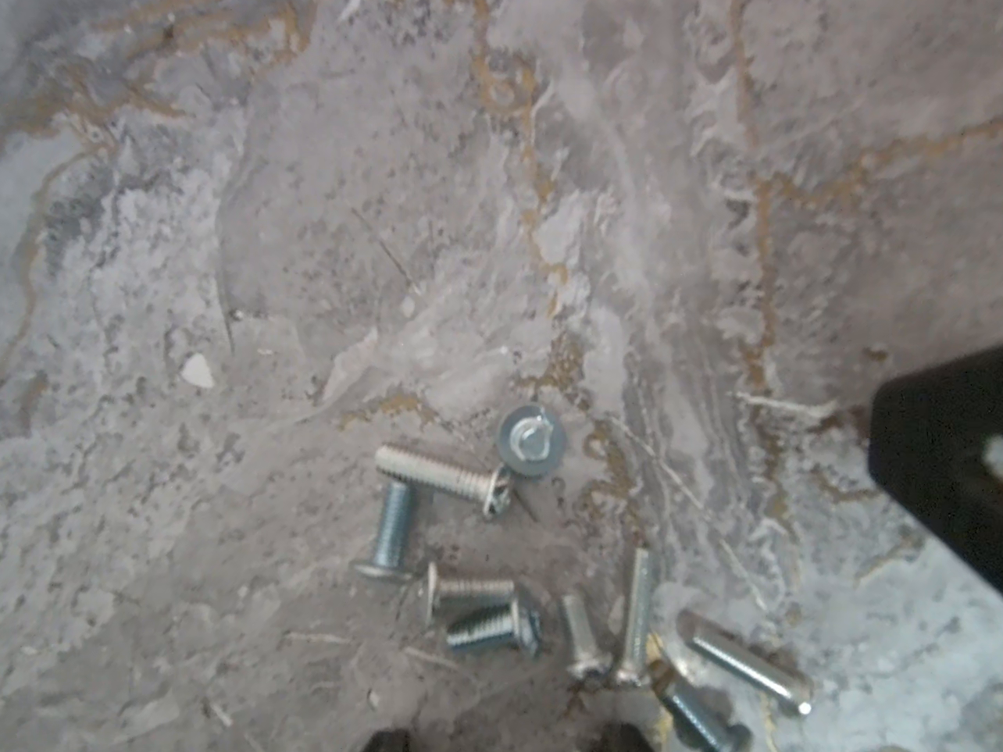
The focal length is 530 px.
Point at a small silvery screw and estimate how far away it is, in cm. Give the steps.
Location: (629, 674)
Edge pixels: (628, 685), (642, 547)
Apparent size = sqrt((642 - 628)^2 + (685 - 547)^2) = 139 px
Real size: about 2.3 cm
Depth = focal length * real size / apparent size = 530 * 2.3 / 139 = 8.8 cm
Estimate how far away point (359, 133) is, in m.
0.086
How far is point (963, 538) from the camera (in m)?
0.068
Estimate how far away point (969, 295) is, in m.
0.086
